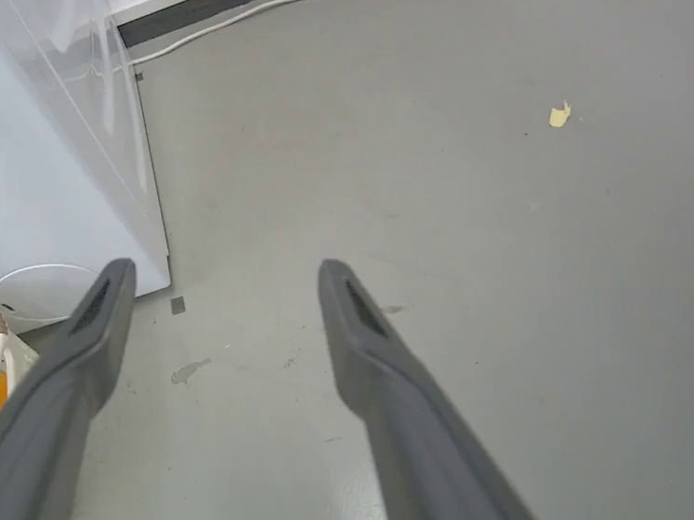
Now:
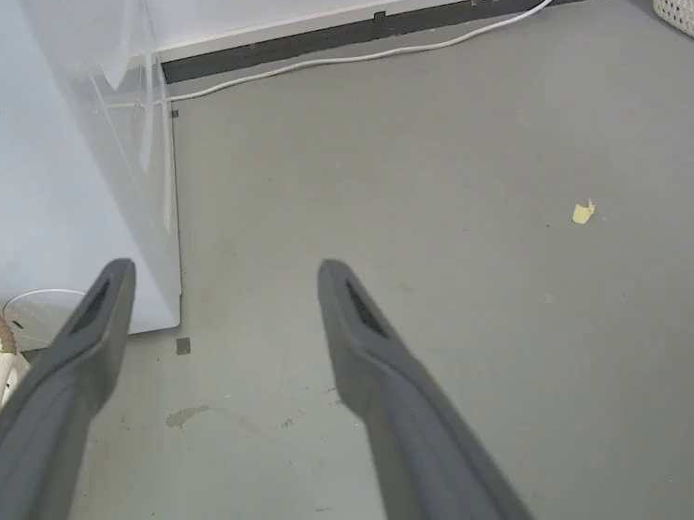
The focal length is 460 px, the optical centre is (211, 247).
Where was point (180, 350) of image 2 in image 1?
[176, 309]
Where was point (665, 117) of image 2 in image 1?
[633, 9]
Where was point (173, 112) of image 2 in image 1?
[136, 76]
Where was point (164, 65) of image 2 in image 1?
[120, 29]
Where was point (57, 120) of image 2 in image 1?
[2, 85]
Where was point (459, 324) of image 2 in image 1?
[447, 244]
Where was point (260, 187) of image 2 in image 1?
[234, 138]
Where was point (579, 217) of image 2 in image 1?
[555, 121]
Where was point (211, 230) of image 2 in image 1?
[191, 189]
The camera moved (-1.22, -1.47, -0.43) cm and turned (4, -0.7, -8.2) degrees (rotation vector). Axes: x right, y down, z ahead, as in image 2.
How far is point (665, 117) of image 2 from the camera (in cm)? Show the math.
In image 1: (633, 9)
Lens distortion: too large to triangulate
Depth ≈ 61.2 cm
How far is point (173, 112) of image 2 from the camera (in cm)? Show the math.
In image 1: (136, 76)
Lens distortion: small
Corrected for the turn = (136, 76) rotated by (-4, 0.7, 8.2) degrees = (166, 104)
Shift in y = 104 - 112 = -8 px, too small to triangulate
Depth ≈ 82.1 cm
